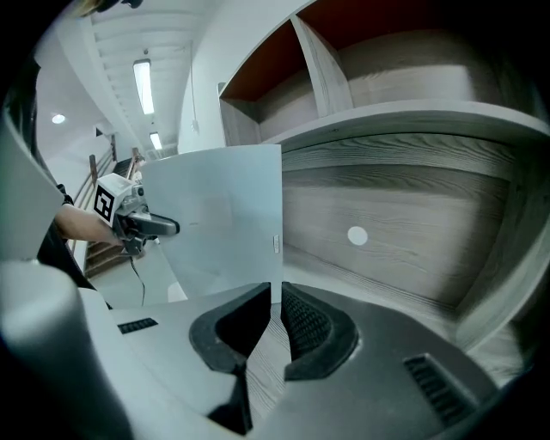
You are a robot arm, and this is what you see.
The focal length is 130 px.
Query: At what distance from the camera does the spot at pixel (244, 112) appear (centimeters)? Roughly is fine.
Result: ~35 centimeters.
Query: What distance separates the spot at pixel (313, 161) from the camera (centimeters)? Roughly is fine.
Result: ~29 centimeters.
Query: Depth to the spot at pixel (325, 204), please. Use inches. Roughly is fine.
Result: ~13 inches.
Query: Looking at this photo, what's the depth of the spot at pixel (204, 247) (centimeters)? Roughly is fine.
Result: ~21 centimeters.
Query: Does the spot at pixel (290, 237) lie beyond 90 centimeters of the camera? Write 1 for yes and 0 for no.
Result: 0
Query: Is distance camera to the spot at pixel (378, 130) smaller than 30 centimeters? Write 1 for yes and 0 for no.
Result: 1
